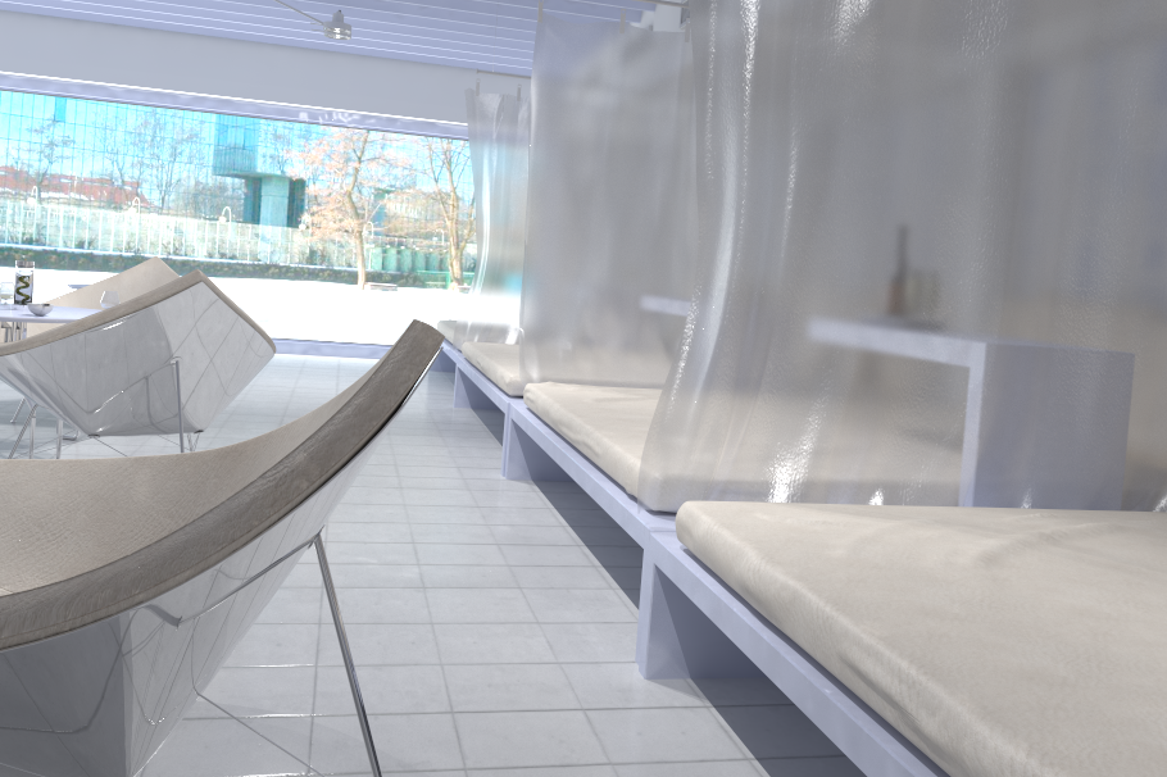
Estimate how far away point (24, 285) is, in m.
4.262
